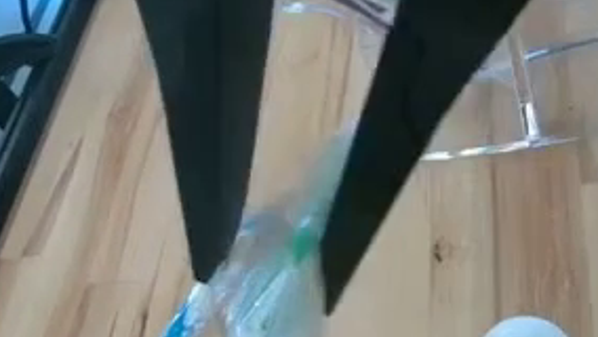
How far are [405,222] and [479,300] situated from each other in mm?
54

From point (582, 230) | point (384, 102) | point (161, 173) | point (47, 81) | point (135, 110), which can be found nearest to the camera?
point (384, 102)

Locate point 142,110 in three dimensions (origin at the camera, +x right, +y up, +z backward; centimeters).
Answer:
(-11.1, 4.1, -47.8)

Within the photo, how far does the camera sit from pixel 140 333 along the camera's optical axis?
0.353 metres

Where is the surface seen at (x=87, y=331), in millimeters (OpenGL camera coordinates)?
(-120, -92, -368)

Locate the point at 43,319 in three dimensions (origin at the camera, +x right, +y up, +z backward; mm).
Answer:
(-154, -90, -388)

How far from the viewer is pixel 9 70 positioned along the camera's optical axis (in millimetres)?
550

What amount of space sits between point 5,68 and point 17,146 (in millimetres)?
92

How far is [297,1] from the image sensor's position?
0.970 feet

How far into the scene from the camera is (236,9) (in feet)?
0.403

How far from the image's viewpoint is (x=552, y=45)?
0.371 m

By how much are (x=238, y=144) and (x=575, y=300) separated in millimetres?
205

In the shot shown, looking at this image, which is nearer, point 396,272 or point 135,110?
point 396,272

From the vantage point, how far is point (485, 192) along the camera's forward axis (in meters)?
0.330

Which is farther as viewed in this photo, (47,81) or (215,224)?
(47,81)

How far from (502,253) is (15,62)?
41.3 cm

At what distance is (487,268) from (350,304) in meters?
0.061

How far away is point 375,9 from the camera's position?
11.99 inches

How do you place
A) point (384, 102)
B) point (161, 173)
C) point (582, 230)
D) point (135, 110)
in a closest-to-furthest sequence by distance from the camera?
point (384, 102) → point (582, 230) → point (161, 173) → point (135, 110)

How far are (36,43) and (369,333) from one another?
0.377 m

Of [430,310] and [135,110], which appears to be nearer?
[430,310]

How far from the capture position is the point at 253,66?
5.16 inches

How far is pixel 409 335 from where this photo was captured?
29.9 cm
